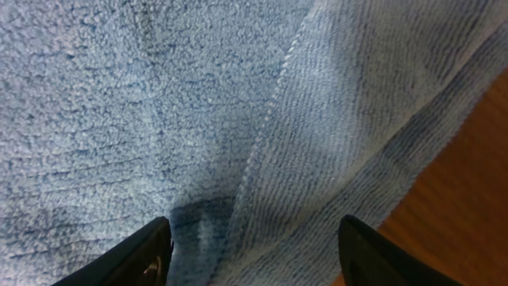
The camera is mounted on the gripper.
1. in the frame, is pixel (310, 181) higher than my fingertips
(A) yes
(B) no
A
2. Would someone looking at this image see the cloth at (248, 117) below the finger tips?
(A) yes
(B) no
B
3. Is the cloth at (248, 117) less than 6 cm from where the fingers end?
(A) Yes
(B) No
A
